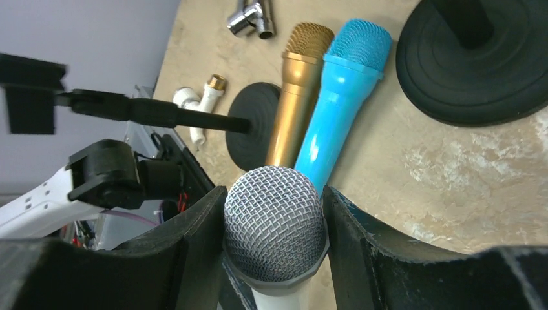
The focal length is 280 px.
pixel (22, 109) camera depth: 182 millimetres
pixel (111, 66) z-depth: 577 millimetres
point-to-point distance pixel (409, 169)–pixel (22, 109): 275 millimetres
